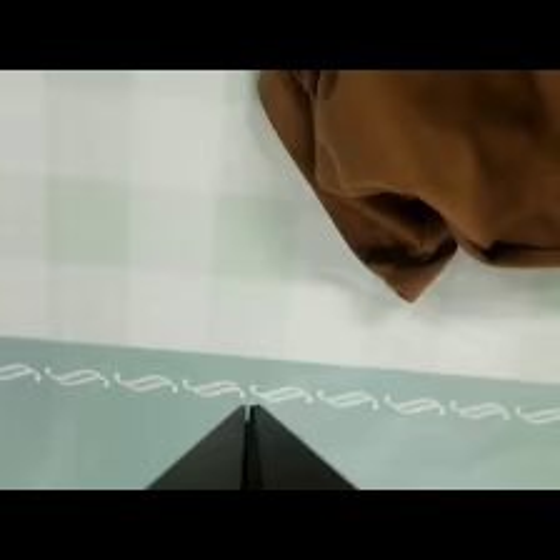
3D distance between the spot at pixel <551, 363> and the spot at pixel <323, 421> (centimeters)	12.8
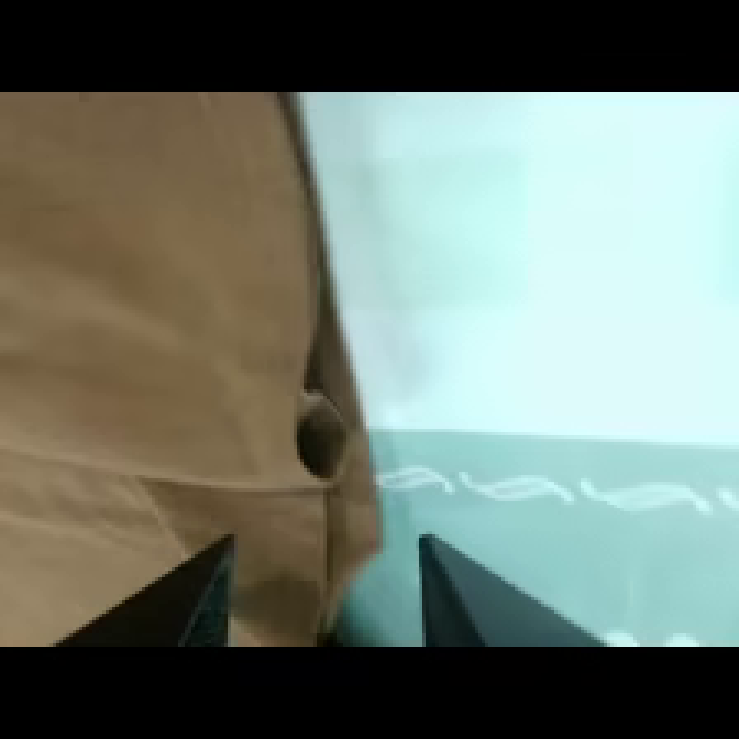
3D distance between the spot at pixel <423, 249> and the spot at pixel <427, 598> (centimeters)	9.2
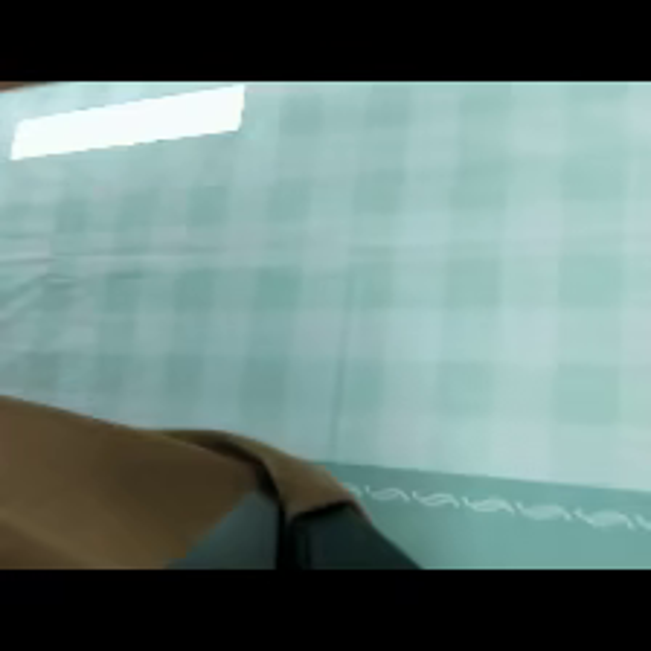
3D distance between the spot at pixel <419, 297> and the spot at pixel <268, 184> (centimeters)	17.1
